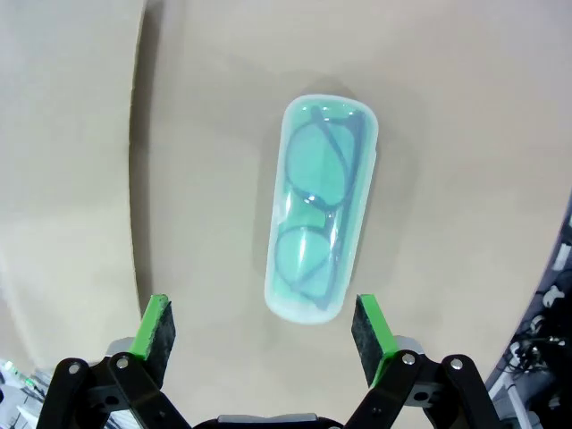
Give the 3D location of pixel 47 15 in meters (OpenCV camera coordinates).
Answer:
(-0.165, -0.142, 0.145)

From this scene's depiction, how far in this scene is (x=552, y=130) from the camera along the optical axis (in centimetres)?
18.1

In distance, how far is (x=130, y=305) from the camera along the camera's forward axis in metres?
0.263

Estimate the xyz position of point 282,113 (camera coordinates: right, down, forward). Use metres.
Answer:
(-0.002, -0.074, 0.214)

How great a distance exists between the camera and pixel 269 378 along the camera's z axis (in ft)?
1.002

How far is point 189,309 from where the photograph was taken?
0.287 metres

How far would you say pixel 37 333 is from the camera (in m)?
0.221

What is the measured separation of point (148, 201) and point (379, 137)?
188 millimetres

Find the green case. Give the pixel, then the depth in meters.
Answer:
(322, 208), 0.209 meters

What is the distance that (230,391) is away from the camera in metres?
0.323

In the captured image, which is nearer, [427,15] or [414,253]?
[427,15]

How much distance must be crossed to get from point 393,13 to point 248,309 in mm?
260

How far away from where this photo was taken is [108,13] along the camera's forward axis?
16.8cm

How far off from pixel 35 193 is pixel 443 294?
1.085 feet

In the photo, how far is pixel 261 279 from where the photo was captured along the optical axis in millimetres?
261

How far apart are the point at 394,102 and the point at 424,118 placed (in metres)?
0.023

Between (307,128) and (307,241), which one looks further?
(307,241)
